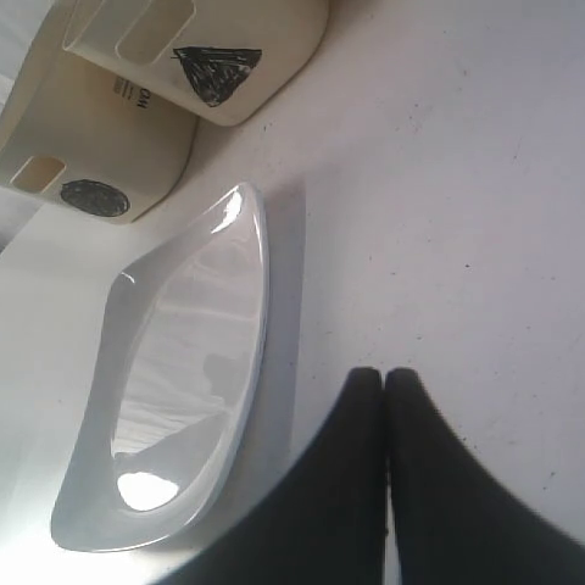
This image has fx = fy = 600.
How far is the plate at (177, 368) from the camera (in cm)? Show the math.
Real span ≈ 24.8 cm
Edge pixels: (129, 548), (217, 202)
Span in the image = √((217 − 129)² + (548 − 202)²) = 357 px
Depth = focal length × real span ÷ span in the image = 600 × 24.8 ÷ 357 = 41.7 cm
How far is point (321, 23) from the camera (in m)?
0.488
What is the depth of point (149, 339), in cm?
47.5
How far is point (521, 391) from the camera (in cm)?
23.0
